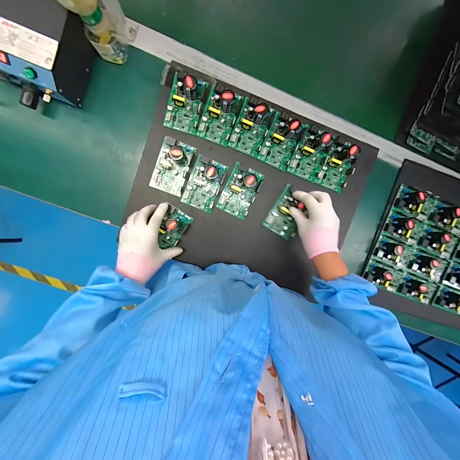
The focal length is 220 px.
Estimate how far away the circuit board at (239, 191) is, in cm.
46.8
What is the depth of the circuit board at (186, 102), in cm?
43.8
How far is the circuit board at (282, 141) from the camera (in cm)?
46.3
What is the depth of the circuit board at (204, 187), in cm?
46.4
